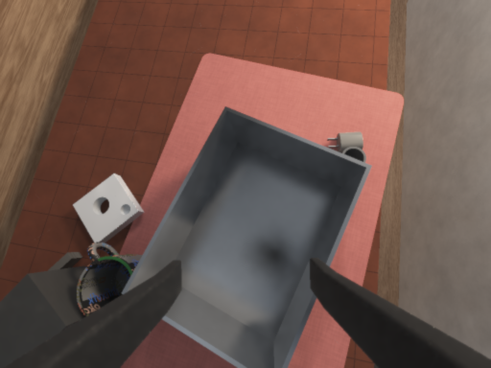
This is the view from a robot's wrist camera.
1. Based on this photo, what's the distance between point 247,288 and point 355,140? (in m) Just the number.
0.27
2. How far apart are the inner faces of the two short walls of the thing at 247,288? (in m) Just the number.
0.24
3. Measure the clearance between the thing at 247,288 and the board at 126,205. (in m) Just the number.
0.08
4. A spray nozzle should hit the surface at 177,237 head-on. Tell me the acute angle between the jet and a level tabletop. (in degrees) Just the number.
0
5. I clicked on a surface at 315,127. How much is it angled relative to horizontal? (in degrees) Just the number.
0
